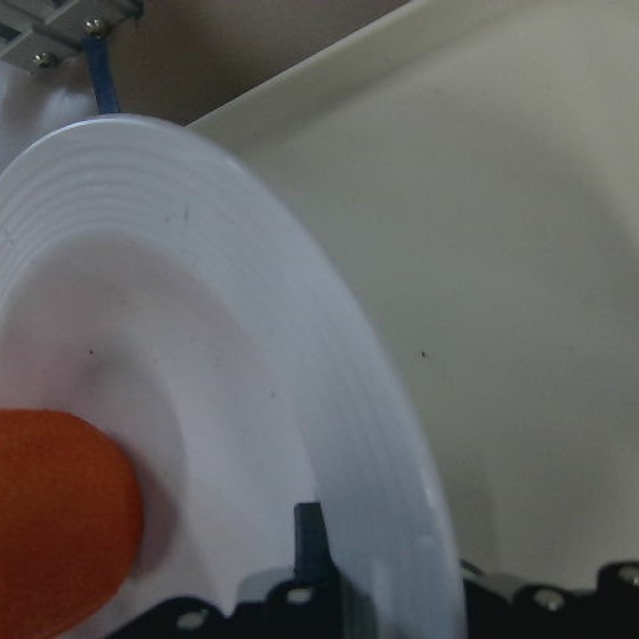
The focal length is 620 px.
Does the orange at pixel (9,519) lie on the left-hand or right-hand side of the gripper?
left

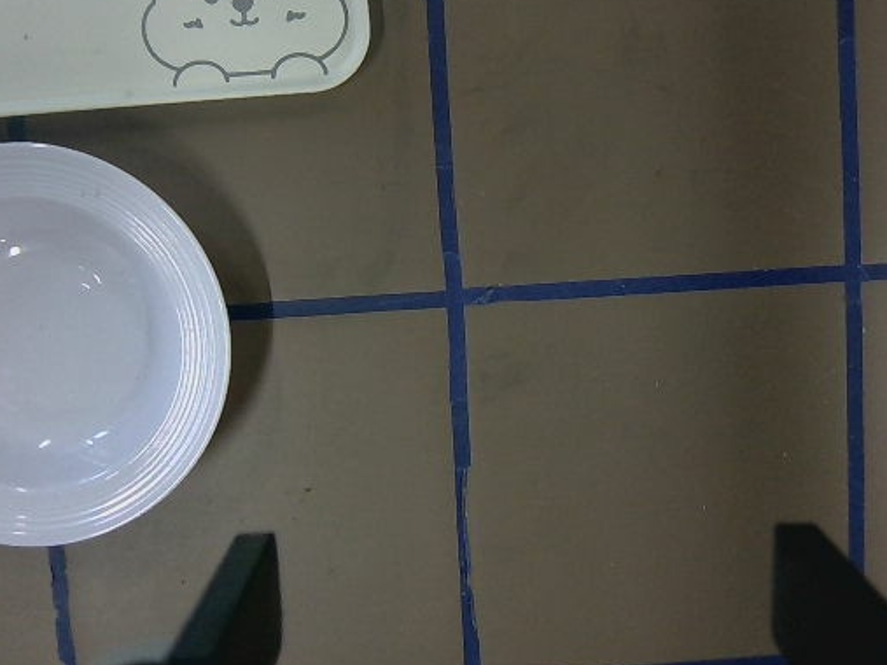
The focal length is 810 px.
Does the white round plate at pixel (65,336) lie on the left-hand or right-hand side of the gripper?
left

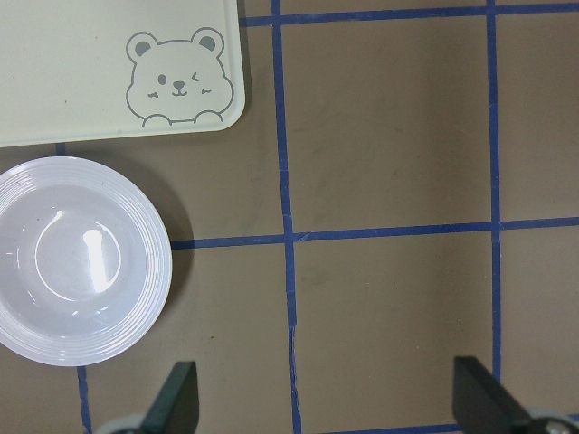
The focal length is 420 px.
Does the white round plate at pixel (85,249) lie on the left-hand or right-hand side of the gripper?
left

